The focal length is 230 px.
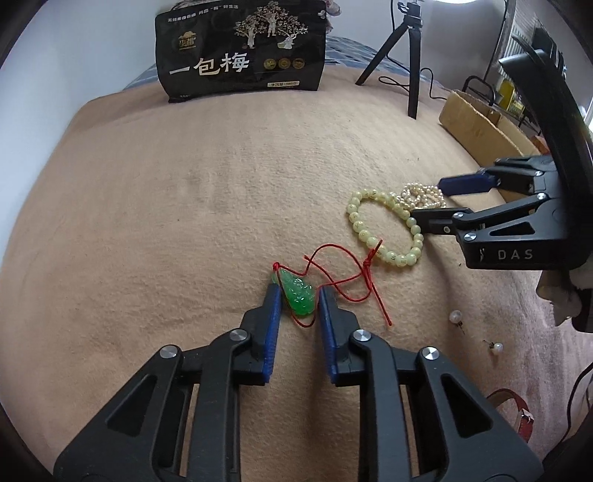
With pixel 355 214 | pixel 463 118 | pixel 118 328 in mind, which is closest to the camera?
pixel 118 328

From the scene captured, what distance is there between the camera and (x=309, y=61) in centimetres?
25.3

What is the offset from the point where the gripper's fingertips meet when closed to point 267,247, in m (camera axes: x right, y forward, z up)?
(-0.017, 0.004, 0.027)

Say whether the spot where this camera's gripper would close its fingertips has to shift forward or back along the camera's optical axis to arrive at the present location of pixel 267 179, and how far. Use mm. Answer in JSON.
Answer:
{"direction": "forward", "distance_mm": 37}

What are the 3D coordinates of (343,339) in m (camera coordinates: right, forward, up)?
(0.017, 0.077, -0.039)

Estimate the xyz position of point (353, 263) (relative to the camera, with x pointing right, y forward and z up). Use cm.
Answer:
(3.3, 13.3, -1.7)

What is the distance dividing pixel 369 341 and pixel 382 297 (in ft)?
0.175

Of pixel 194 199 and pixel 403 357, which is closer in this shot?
pixel 403 357

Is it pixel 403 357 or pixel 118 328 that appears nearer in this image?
pixel 403 357

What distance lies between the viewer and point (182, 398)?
0.051 metres

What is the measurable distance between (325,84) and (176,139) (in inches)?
10.08

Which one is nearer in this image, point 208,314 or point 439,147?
point 208,314

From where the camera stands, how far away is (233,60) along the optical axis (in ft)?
0.767

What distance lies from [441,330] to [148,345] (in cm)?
16.8

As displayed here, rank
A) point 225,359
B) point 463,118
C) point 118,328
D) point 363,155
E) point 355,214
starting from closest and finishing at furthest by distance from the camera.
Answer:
point 225,359
point 118,328
point 355,214
point 363,155
point 463,118

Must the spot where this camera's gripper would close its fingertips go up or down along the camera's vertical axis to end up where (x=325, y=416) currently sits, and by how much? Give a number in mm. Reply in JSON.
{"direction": "down", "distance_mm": 53}

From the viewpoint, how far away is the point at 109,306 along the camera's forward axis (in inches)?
3.92

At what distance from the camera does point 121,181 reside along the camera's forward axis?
0.158 meters

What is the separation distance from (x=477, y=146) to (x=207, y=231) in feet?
1.068

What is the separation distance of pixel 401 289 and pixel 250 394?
10.2cm

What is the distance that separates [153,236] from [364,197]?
0.153 meters

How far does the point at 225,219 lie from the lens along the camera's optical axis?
0.143m

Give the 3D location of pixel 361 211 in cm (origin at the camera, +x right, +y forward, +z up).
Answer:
(4.5, 15.6, 1.6)

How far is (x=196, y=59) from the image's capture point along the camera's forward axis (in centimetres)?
21.6

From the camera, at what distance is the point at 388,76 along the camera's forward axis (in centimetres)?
40.8

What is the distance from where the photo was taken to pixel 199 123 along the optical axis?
0.216 m

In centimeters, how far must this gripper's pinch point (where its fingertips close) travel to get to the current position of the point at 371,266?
4.8
